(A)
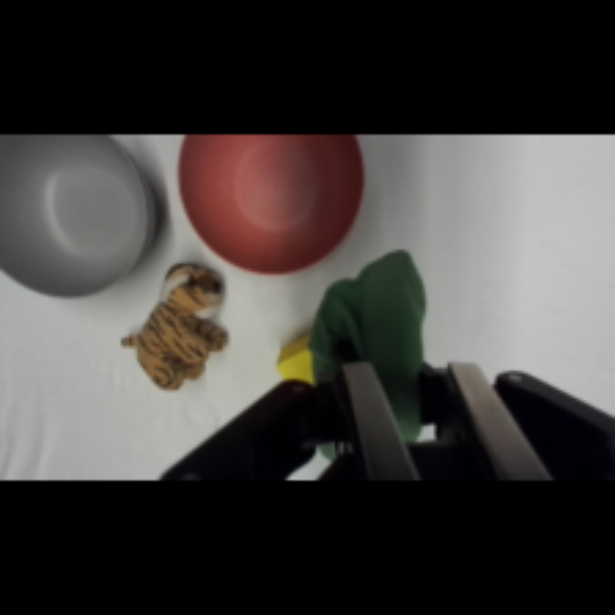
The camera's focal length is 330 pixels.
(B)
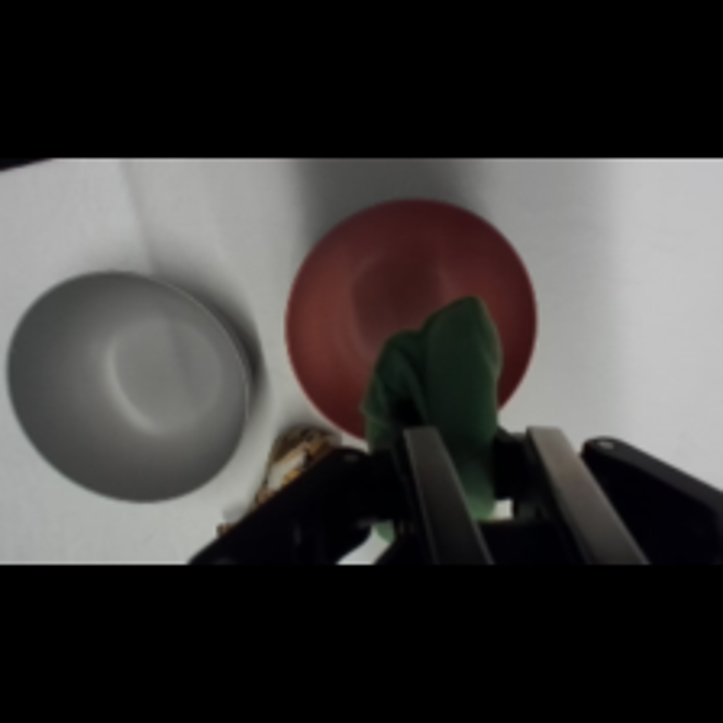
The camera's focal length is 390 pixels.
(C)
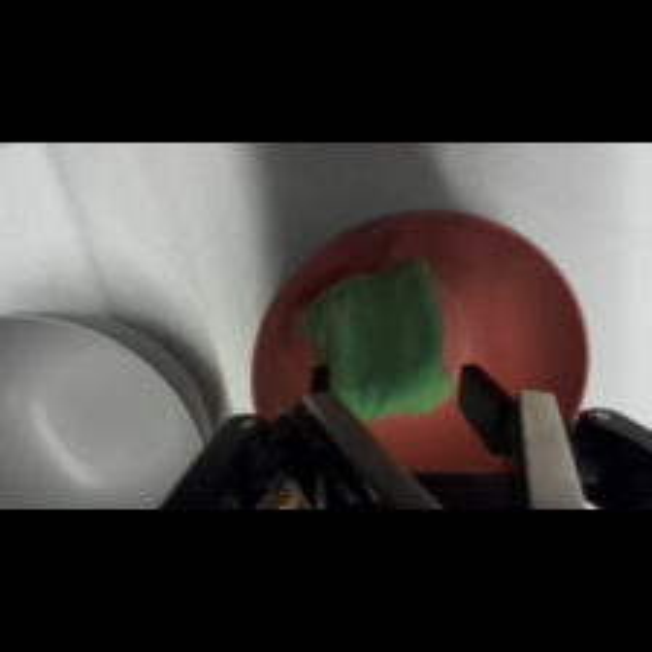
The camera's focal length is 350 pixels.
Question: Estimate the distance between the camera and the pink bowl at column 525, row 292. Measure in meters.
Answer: 0.19 m.

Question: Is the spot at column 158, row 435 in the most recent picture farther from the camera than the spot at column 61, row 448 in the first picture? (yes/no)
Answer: No.

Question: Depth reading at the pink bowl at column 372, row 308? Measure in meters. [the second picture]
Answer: 0.32 m.

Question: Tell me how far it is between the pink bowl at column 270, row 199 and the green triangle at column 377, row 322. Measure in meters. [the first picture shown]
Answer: 0.27 m.

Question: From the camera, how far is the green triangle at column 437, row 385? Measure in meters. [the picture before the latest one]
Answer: 0.13 m.

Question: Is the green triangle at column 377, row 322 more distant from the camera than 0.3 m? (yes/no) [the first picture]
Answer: No.

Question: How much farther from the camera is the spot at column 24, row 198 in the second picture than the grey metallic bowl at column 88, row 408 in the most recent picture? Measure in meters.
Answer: 0.06 m.

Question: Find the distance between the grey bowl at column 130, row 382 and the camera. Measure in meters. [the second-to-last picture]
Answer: 0.34 m.

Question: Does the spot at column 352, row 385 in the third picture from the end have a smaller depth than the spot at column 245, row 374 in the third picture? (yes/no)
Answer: Yes.

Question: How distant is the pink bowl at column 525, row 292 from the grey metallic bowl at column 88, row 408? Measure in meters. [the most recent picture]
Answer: 0.29 m.

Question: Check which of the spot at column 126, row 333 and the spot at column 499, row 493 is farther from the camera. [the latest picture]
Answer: The spot at column 126, row 333.

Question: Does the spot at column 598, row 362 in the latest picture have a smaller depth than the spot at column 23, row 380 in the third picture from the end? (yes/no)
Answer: Yes.

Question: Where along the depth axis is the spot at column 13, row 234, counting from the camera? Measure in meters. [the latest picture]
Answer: 0.22 m.

